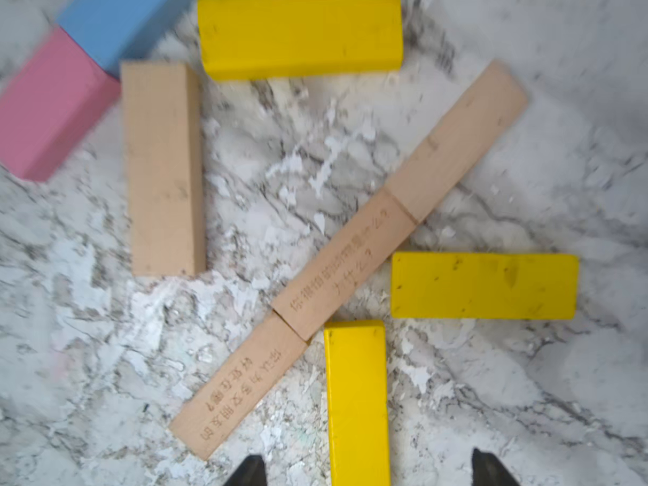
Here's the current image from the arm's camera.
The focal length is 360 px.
1. Forward gap along the approach axis between gripper tips and the tan-wood stem? A rough figure will do.
approx. 4 in
2. what depth is the long yellow wooden block at
A rough figure will do.
approx. 7 in
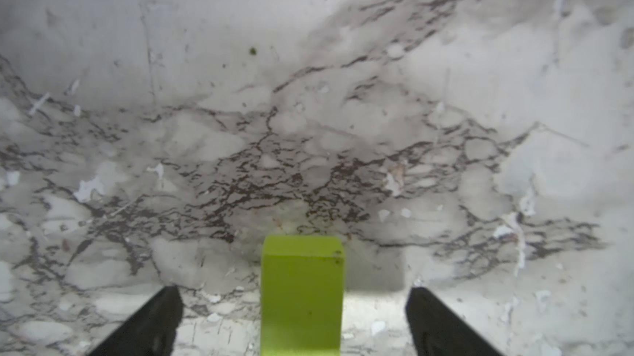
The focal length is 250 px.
3. what depth is the lime-green block @ (301, 306) at
A rough figure will do.
approx. 3 in
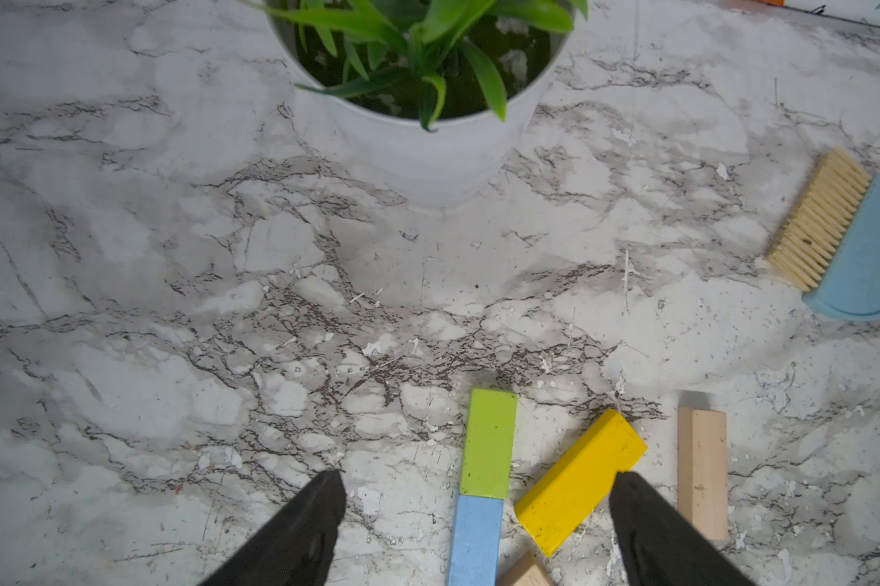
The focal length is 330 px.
4. what depth is the potted plant @ (432, 152) at
A rough figure will do.
approx. 6 in
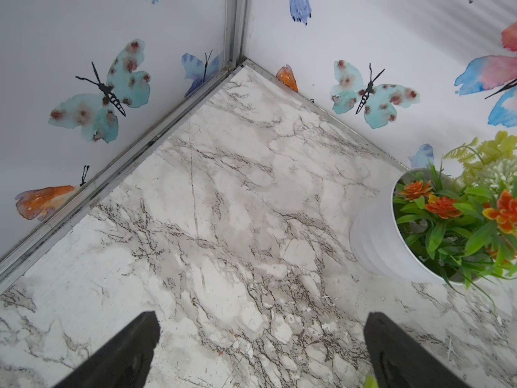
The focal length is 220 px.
5. what depth is the plant @ (383, 242) at
A rough figure will do.
approx. 10 in
